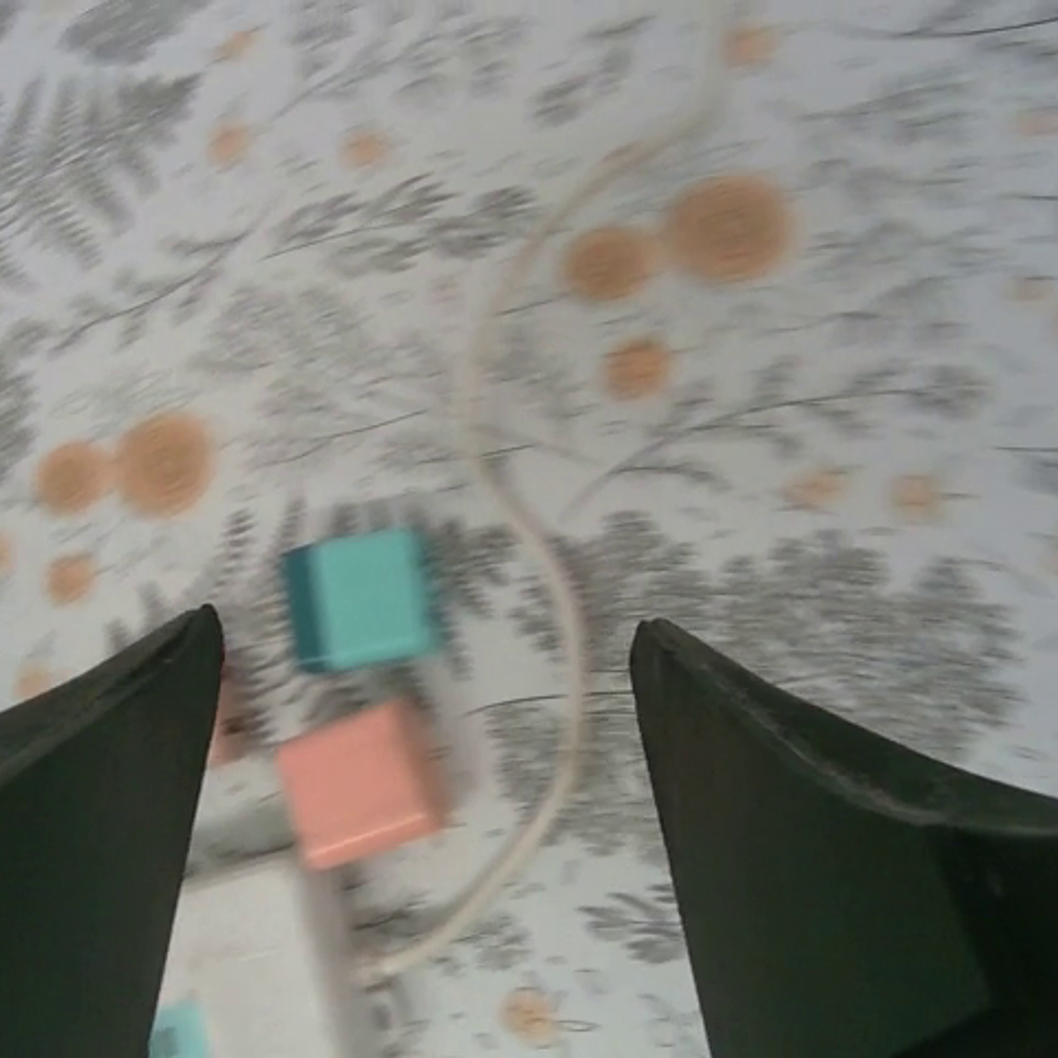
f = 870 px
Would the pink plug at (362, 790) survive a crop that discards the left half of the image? no
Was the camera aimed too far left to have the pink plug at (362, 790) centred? no
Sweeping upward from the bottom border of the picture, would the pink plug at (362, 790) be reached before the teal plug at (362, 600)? yes
